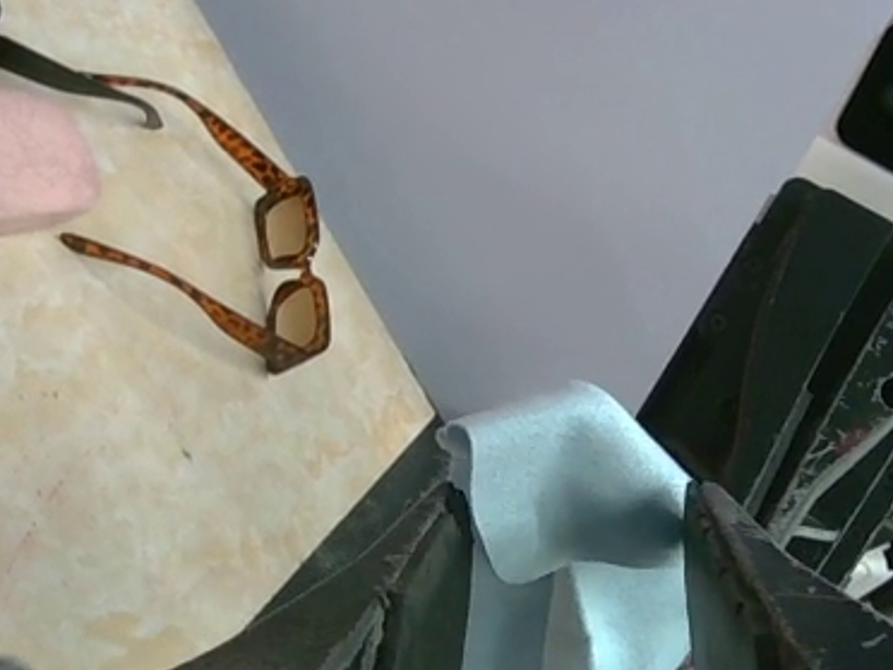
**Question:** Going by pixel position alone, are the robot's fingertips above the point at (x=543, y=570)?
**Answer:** Yes.

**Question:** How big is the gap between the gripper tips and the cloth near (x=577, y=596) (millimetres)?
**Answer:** 19 mm in a straight line.

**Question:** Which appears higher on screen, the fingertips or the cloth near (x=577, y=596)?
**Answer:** In the picture, the fingertips appear higher than the cloth near (x=577, y=596).

